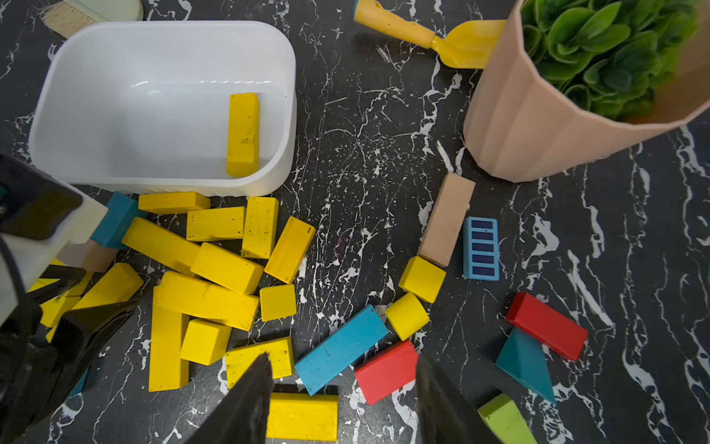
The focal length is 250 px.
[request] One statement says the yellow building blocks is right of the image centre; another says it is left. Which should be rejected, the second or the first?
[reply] the first
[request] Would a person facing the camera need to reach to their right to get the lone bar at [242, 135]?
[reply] yes
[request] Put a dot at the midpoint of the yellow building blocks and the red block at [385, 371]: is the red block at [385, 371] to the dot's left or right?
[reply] right
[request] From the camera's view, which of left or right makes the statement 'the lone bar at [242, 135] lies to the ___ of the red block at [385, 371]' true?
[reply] left
